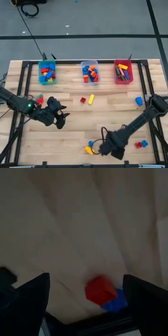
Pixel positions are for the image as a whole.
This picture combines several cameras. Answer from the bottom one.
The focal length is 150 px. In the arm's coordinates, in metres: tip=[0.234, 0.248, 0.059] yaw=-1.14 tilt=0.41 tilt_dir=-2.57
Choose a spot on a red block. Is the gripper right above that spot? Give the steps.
Red block: at (99, 290)
Where the gripper would land: (80, 227)
Gap right in the picture ≈ 0.026 m
Gap up in the picture ≈ -0.087 m
Picture right, in the arm's axes = (cos(yaw), sin(yaw)) = (cos(-1.14), sin(-1.14)) = (0.418, -0.909)
Picture up, in the arm's axes = (-sin(yaw), cos(yaw)) = (0.909, 0.418)
Move = gap right * picture right + gap up * picture up = 0.026 * (0.418, -0.909) + (-0.087) * (0.909, 0.418) = (-0.068, -0.060) m
Goal = tip + move = (0.234, 0.248) + (-0.068, -0.060) = (0.166, 0.188) m
Length of the move = sqrt((-0.068)^2 + (-0.060)^2) = 0.091 m
Lined up (within 0.02 m)? 0.091 >= 0.02, so no
